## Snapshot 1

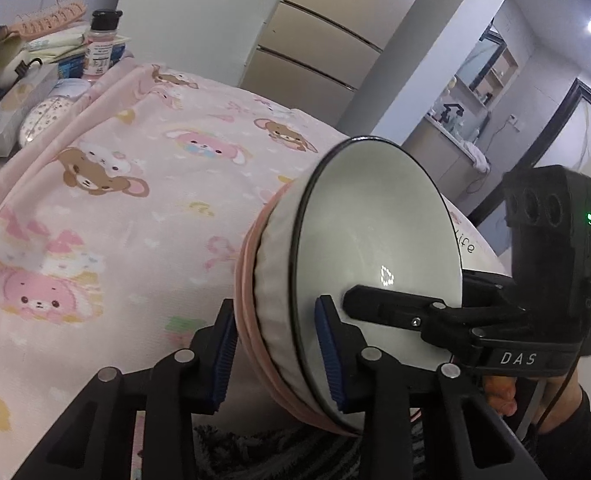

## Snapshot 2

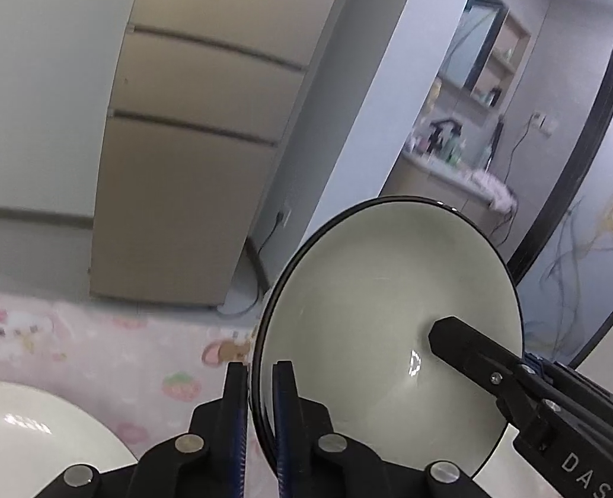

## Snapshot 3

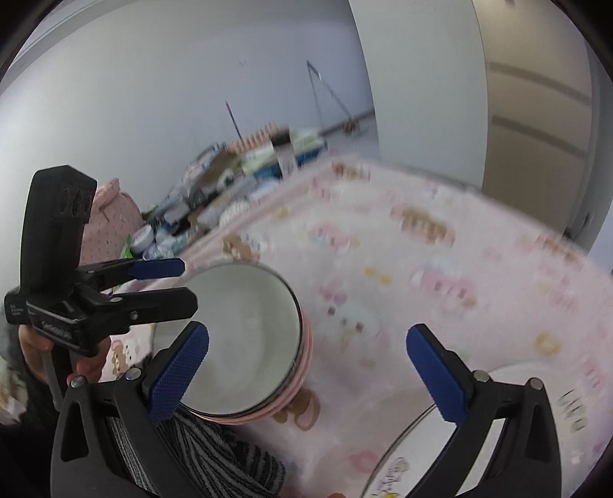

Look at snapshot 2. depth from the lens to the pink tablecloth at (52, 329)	25 centimetres.
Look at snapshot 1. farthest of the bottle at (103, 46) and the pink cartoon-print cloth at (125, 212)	The bottle.
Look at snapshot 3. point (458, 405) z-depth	5 centimetres.
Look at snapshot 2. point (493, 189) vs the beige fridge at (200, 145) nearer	The beige fridge at (200, 145).
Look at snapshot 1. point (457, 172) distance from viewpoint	169 centimetres.
